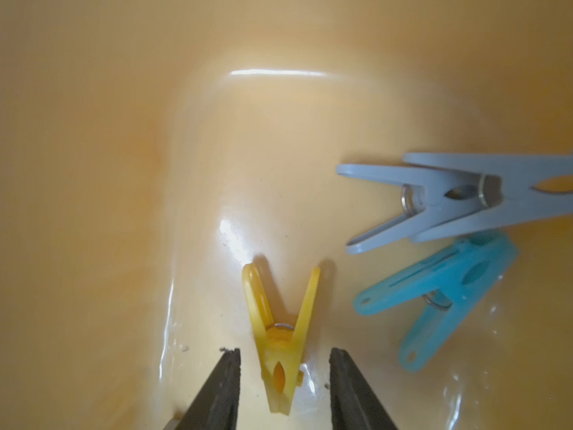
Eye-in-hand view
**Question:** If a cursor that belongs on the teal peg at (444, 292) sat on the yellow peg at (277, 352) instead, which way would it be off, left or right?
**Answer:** left

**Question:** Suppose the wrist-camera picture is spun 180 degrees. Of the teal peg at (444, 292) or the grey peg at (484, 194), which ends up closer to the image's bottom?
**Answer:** the grey peg

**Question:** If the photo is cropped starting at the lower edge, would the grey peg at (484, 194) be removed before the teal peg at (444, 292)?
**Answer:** no

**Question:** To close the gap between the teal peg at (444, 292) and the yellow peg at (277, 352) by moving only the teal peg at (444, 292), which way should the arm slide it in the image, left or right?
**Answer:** left

